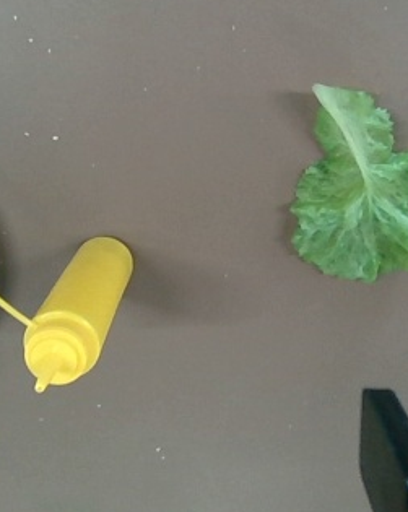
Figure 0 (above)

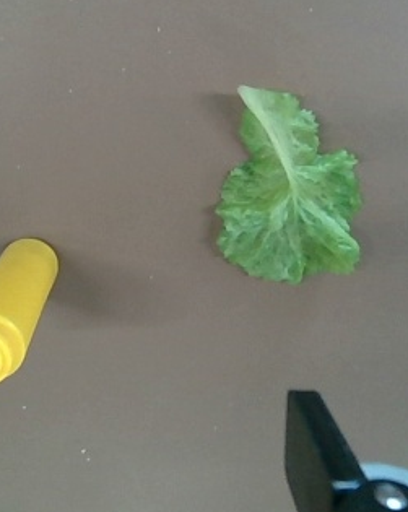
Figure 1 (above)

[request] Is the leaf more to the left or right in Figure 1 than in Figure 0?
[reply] Left
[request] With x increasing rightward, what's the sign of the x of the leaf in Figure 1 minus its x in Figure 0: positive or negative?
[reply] Negative
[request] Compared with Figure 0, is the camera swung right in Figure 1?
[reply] Yes
